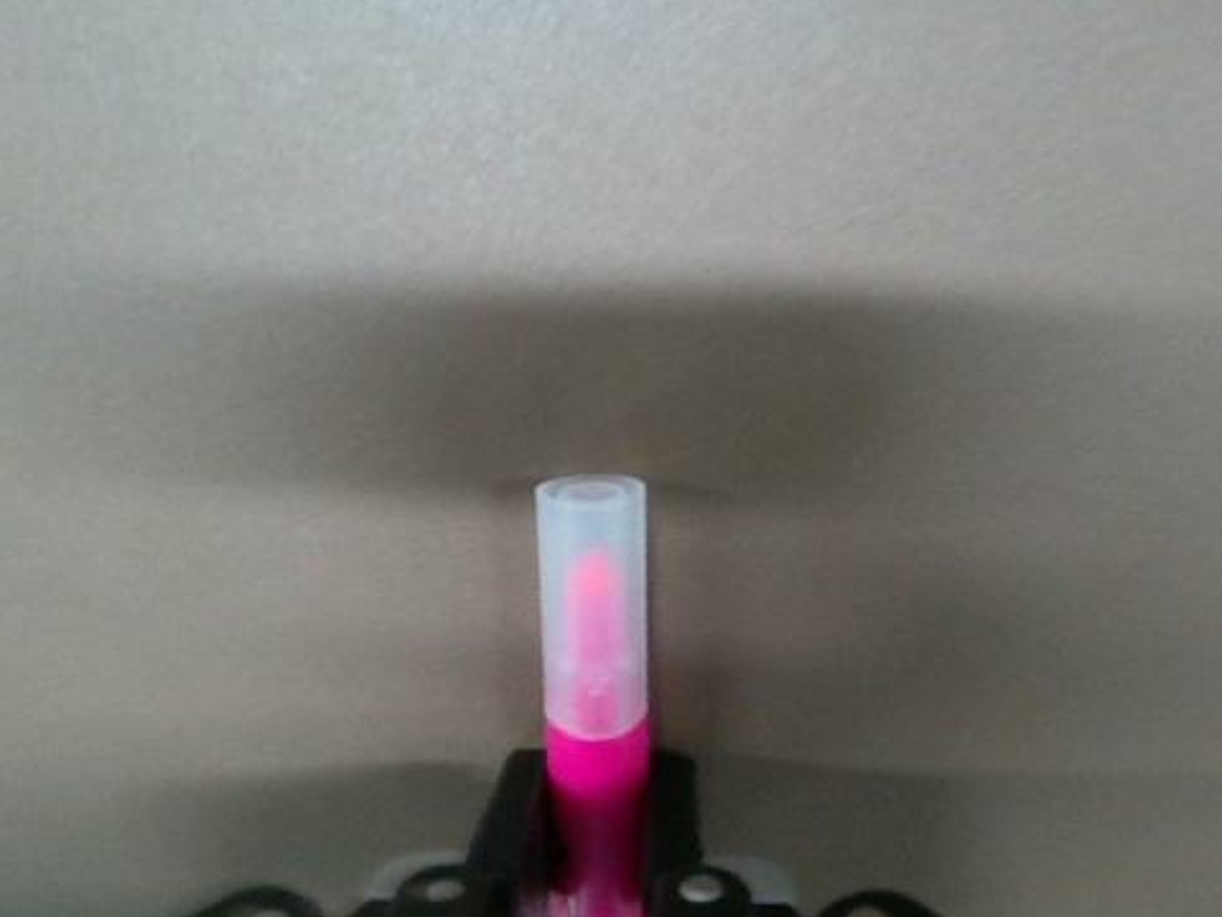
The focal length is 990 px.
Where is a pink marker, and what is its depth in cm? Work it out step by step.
Position in the image: (589, 515)
Edges: (548, 760), (648, 759)
Size in the image = √((648 − 548)² + (760 − 759)²) = 100 px
Actual size ≈ 1.4 cm
Depth = focal length × actual size / size in the image = 990 × 1.4 / 100 = 13.9 cm
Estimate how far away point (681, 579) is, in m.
0.146
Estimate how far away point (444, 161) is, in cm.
13.1
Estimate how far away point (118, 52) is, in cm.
12.6
